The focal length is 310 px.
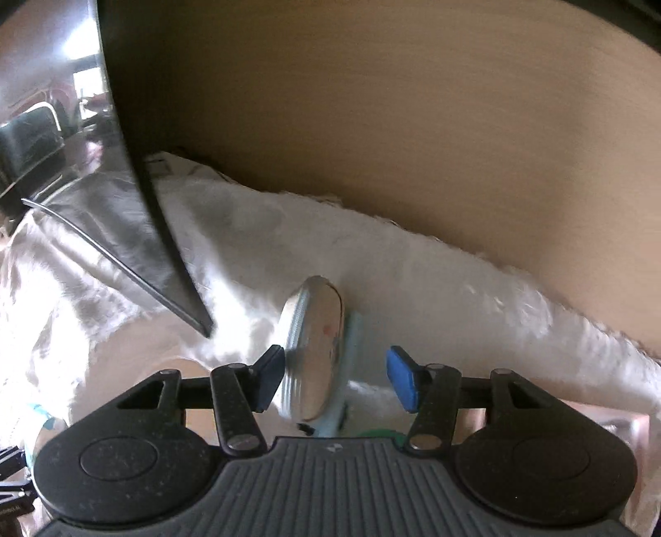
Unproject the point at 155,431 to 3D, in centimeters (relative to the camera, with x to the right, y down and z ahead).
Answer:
(-4.0, 3.3, 5.4)

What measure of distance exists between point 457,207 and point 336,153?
0.304 feet

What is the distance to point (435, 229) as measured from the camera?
21.5 cm

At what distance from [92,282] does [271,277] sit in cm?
26.9

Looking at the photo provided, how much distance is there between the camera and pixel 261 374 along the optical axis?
9.8 cm

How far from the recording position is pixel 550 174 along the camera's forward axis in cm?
14.1

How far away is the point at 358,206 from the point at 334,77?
100 mm

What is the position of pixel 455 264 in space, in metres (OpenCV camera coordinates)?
(0.082, -0.011, 0.196)

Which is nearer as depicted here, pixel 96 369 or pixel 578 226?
pixel 578 226

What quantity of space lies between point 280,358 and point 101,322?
270 millimetres

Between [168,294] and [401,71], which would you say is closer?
[401,71]

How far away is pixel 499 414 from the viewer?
0.199 feet

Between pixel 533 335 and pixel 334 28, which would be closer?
pixel 334 28

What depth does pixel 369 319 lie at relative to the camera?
224mm

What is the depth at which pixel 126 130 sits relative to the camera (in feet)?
0.292

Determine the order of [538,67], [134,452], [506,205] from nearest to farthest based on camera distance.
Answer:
[134,452] < [538,67] < [506,205]

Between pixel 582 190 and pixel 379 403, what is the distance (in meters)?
0.211

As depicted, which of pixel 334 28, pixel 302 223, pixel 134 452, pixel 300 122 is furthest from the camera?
pixel 302 223

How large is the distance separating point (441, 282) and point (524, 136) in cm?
11.2

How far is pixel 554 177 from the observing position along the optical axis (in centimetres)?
14.1

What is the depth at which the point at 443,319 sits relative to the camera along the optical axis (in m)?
0.207

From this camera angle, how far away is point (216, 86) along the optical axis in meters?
0.202

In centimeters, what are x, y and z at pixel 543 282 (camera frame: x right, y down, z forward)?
(16.0, 0.1, 19.6)
